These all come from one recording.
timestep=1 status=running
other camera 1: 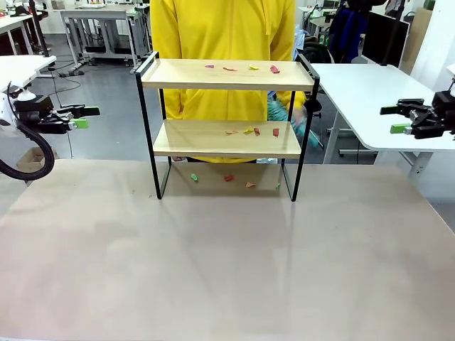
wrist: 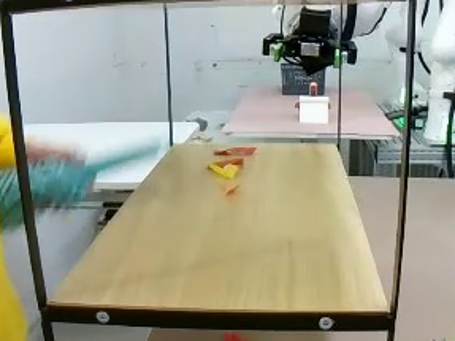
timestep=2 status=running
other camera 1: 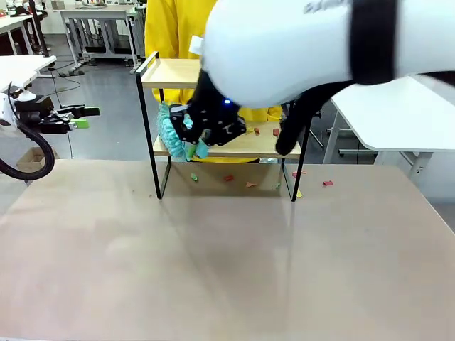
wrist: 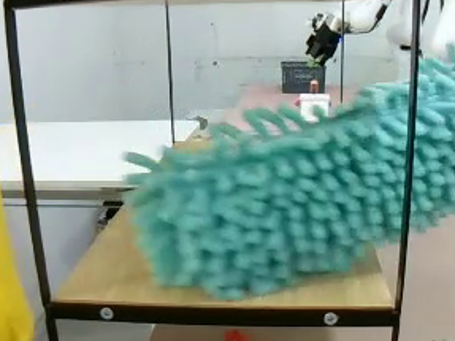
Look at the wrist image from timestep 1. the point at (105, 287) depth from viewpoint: 1 ft
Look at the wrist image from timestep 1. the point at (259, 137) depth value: 6 ft
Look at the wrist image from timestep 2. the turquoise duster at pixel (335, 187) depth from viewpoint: 1 ft
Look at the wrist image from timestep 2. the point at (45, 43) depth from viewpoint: 8 ft
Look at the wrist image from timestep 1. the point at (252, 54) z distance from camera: 11 ft
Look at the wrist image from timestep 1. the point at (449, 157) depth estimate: 6 ft
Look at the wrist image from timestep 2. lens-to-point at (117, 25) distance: 11 ft
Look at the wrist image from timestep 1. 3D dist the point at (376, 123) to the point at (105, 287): 6 ft
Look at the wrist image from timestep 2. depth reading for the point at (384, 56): 10 ft
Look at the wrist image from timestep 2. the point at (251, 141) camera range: 1 ft
